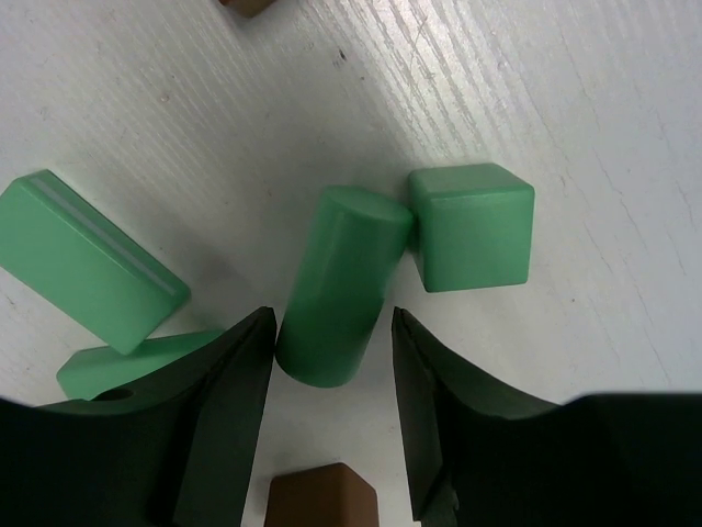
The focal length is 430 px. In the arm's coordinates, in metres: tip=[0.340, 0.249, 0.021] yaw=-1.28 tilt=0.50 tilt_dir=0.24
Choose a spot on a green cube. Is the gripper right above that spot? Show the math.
Green cube: at (472, 225)
Where the gripper would land: (333, 317)
Error right in the picture ≈ 0.038 m
Error up in the picture ≈ 0.040 m
Picture right, in the arm's axes = (cos(yaw), sin(yaw)) = (cos(-1.28), sin(-1.28)) = (0.287, -0.958)
Picture up, in the arm's axes = (-sin(yaw), cos(yaw)) = (0.958, 0.287)
Move = error right * picture right + error up * picture up = 0.038 * (0.287, -0.958) + 0.040 * (0.958, 0.287) = (0.049, -0.025) m
Goal = tip + move = (0.340, 0.249) + (0.049, -0.025) = (0.389, 0.224) m
Distance to move = sqrt(0.049^2 + (-0.025)^2) = 0.055 m
Lined up (within 0.02 m)? 0.055 >= 0.02, so no
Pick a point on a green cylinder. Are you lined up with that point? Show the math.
Green cylinder: at (342, 286)
Where the gripper would land: (333, 317)
Error right in the picture ≈ 0.003 m
Error up in the picture ≈ 0.021 m
Picture right, in the arm's axes = (cos(yaw), sin(yaw)) = (cos(-1.28), sin(-1.28)) = (0.287, -0.958)
Picture up, in the arm's axes = (-sin(yaw), cos(yaw)) = (0.958, 0.287)
Move = error right * picture right + error up * picture up = 0.003 * (0.287, -0.958) + 0.021 * (0.958, 0.287) = (0.021, 0.003) m
Goal = tip + move = (0.340, 0.249) + (0.021, 0.003) = (0.361, 0.252) m
Distance to move = sqrt(0.021^2 + 0.003^2) = 0.021 m
Lined up (within 0.02 m)? 0.021 >= 0.02, so no
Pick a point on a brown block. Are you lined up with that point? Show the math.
Brown block: at (321, 500)
Where the gripper would land: (333, 317)
Error right in the picture ≈ -0.006 m
Error up in the picture ≈ -0.083 m
Picture right, in the arm's axes = (cos(yaw), sin(yaw)) = (cos(-1.28), sin(-1.28)) = (0.287, -0.958)
Picture up, in the arm's axes = (-sin(yaw), cos(yaw)) = (0.958, 0.287)
Move = error right * picture right + error up * picture up = -0.006 * (0.287, -0.958) + (-0.083) * (0.958, 0.287) = (-0.081, -0.018) m
Goal = tip + move = (0.340, 0.249) + (-0.081, -0.018) = (0.259, 0.231) m
Distance to move = sqrt((-0.081)^2 + (-0.018)^2) = 0.083 m
Lined up (within 0.02 m)? 0.083 >= 0.02, so no
